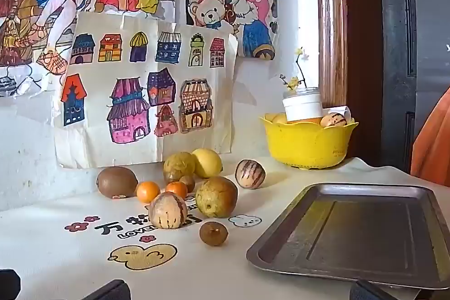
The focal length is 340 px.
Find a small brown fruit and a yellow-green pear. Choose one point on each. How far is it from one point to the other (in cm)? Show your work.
Small brown fruit: at (213, 233), depth ≈ 35.2 cm
Yellow-green pear: at (216, 196), depth ≈ 41.1 cm
Offset across the image ≈ 4.0 cm
Depth offset = 41.1 - 35.2 = 5.9 cm
Straight-line distance = √(offset across the image² + depth offset²) = √(4.0² + 5.9²) = 7.1 cm
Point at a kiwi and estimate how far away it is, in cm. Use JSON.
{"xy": [117, 182], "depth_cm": 48.6}
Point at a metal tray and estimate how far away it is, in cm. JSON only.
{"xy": [358, 236], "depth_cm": 37.3}
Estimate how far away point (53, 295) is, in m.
0.25
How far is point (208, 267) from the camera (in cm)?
31.5
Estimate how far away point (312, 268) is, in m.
0.31
